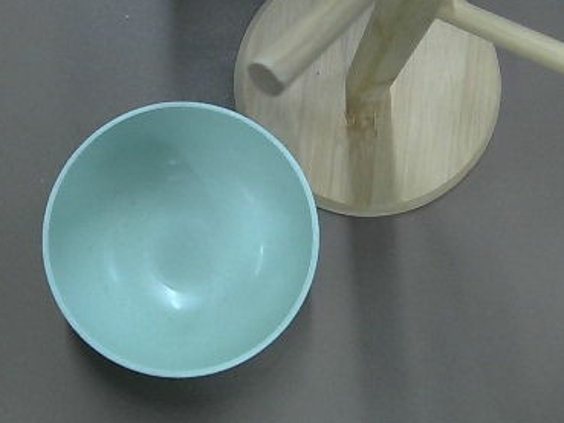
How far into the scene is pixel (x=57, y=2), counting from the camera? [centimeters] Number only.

41.0

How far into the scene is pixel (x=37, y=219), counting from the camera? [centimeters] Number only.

39.5

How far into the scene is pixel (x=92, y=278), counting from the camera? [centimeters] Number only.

36.1

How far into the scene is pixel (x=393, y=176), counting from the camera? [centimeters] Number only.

39.4

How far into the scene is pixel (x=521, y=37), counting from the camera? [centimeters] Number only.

25.5

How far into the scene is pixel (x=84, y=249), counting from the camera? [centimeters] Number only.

36.1

